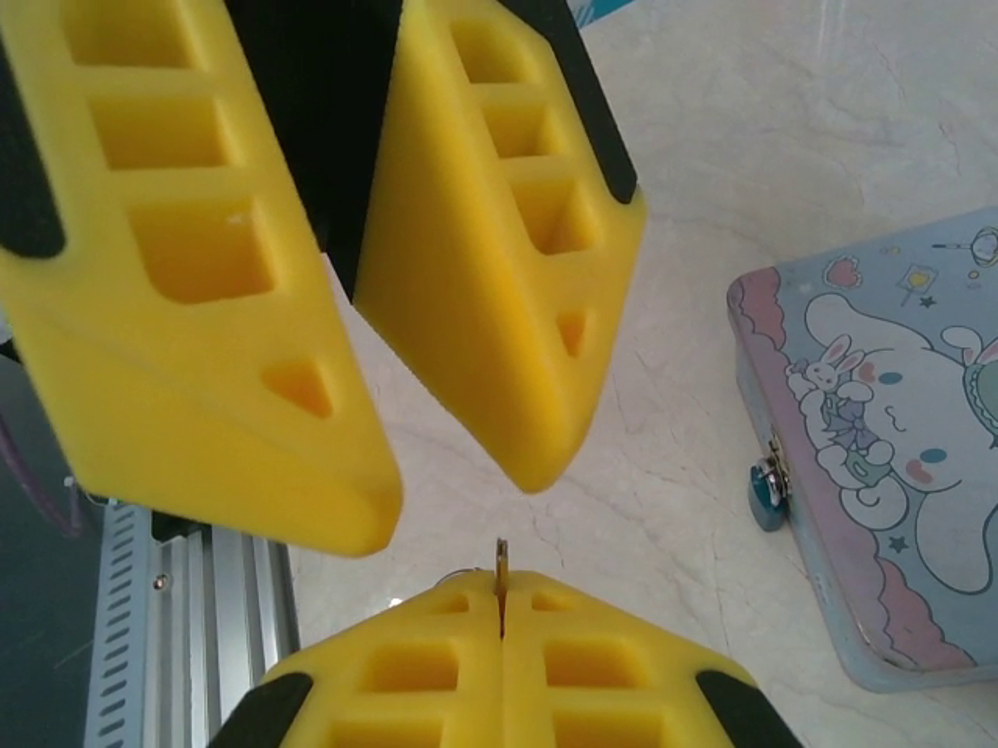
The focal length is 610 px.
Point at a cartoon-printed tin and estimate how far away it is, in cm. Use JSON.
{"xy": [867, 342], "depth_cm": 25.1}
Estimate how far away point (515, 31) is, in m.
0.084
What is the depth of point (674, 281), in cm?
39.6
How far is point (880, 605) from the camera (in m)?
0.201
